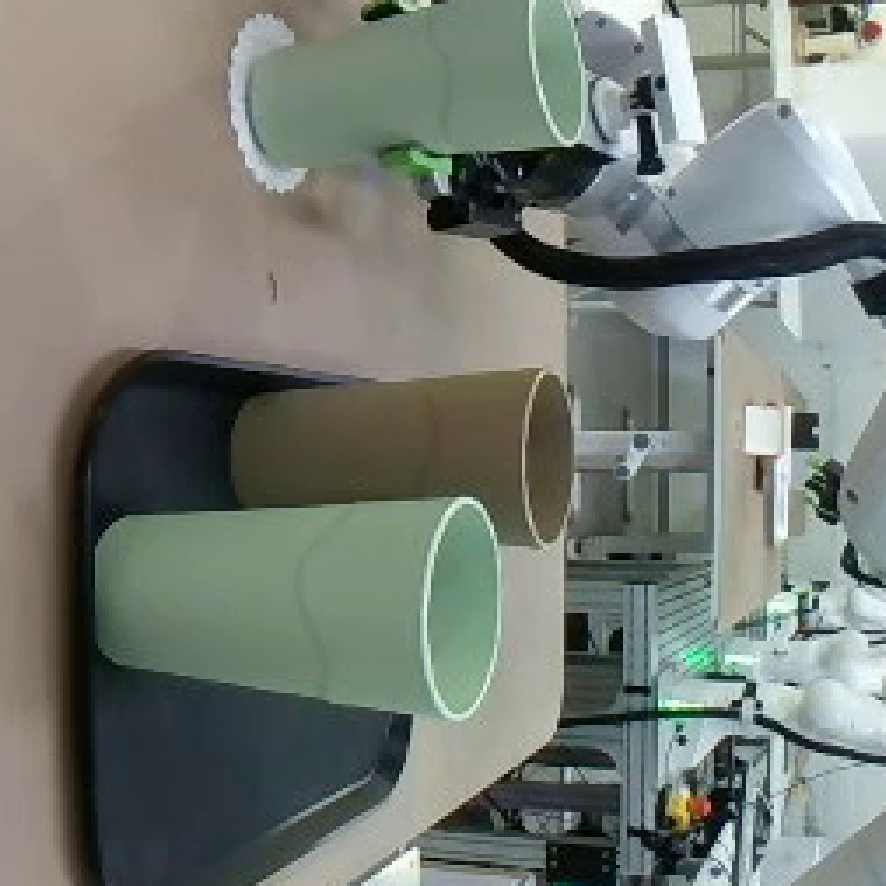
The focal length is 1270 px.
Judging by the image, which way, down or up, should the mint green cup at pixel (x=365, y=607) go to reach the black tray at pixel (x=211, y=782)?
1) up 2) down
2
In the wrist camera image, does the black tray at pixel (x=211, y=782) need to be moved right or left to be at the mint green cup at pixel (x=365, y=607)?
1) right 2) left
1
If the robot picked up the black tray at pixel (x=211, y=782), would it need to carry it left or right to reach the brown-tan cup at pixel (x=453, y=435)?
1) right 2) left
1
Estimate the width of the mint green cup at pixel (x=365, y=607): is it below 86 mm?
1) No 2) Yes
2
